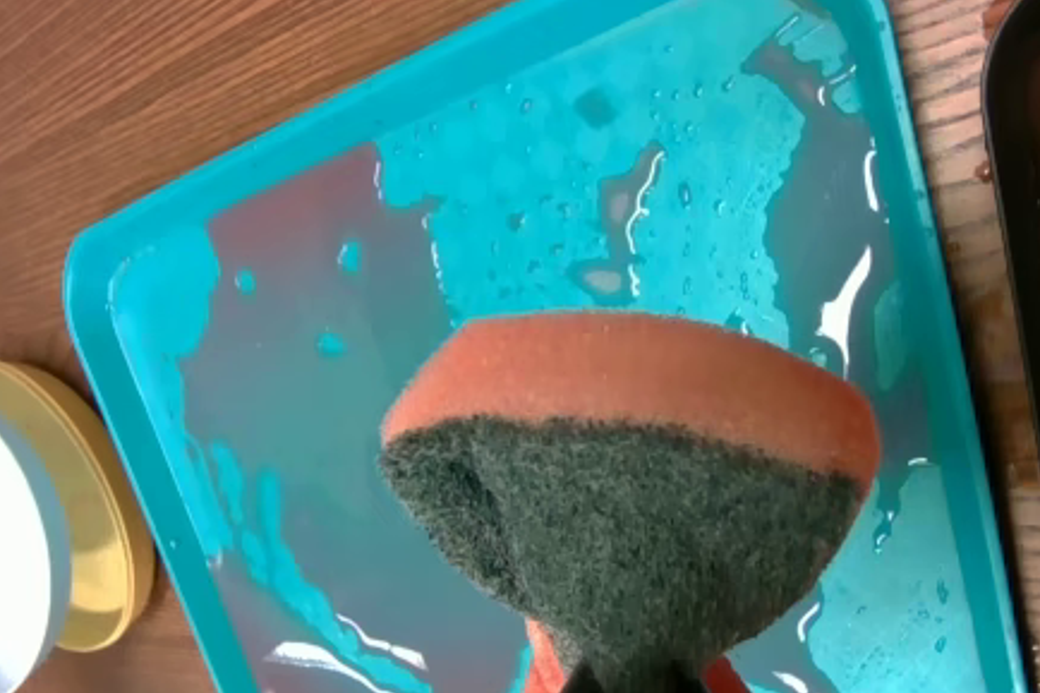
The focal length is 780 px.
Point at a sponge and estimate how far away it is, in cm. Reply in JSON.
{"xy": [631, 459], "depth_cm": 8.2}
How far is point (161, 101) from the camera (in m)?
0.344
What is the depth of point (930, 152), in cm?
21.6
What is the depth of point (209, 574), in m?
0.425
